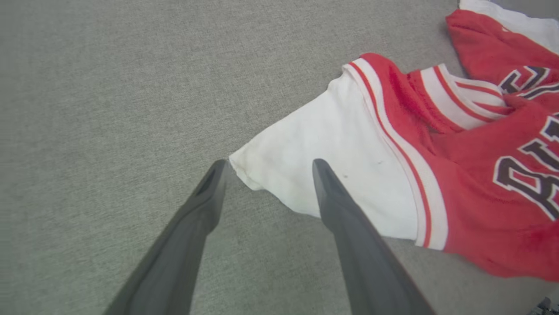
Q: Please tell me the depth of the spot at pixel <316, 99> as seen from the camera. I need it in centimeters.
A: Looks like 16.9 centimeters.
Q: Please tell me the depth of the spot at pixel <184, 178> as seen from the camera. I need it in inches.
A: It's roughly 5.8 inches from the lens.
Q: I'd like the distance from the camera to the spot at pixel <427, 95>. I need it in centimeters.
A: That's 15.7 centimeters.
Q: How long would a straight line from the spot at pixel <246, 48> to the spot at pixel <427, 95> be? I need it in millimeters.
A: That's roughly 152 millimeters.
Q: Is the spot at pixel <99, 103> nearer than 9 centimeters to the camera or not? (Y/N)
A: N
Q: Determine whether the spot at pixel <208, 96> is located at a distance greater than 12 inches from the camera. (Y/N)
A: N
